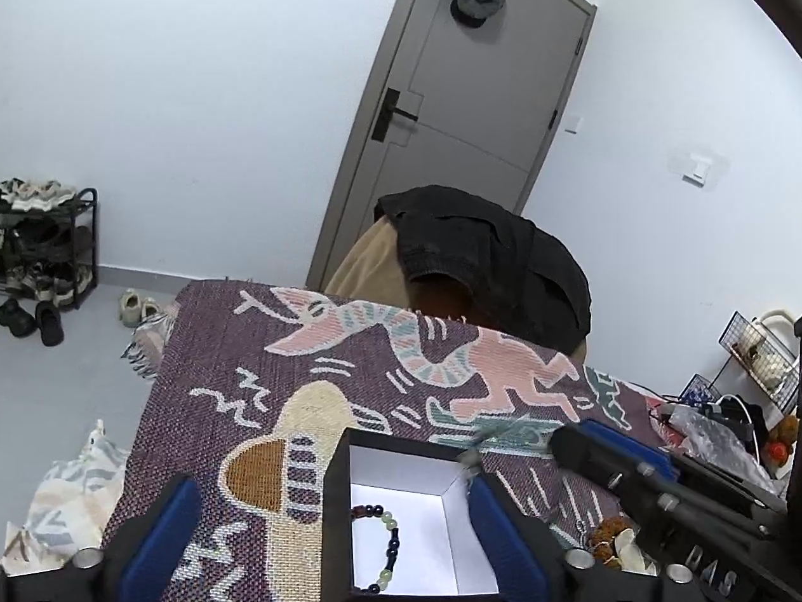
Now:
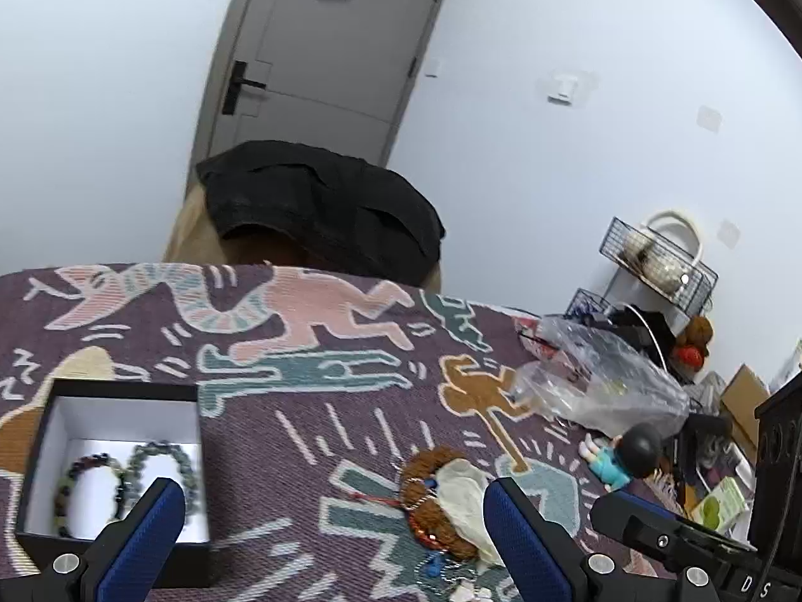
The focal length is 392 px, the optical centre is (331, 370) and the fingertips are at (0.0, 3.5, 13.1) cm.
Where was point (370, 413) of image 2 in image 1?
[559, 480]
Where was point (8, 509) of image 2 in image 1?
[266, 550]
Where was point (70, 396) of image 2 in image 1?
[358, 446]
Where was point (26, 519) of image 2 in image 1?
[352, 574]
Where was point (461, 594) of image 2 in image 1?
out of view
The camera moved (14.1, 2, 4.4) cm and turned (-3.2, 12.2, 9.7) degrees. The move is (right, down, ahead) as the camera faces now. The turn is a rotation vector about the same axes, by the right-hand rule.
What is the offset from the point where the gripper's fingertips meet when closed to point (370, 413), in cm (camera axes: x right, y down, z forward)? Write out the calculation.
Same point in image 1: (559, 480)
Lens distortion: too large to triangulate
Depth: about 36.3 cm
Right of the camera = (x - centre x) * depth / focal length = (370 - 331) * 36.3 / 392 = 3.6 cm
Down from the camera = (y - centre y) * depth / focal length = (413 - 370) * 36.3 / 392 = 4.0 cm
From the fingertips = (right, down, depth) - fingertips = (3.6, 4.0, 36.3) - (0.0, 3.5, 13.1) = (3.6, 0.5, 23.2) cm
Between the fingers? no
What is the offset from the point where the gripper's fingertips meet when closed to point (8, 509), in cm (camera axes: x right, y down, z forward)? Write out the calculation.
Same point in image 1: (266, 550)
Lens distortion: too large to triangulate
Depth: about 17.9 cm
Right of the camera: about -21.2 cm
Down from the camera: about 9.1 cm
From the fingertips = (right, down, depth) - fingertips = (-21.2, 9.1, 17.9) - (0.0, 3.5, 13.1) = (-21.2, 5.6, 4.8) cm
Between the fingers? no
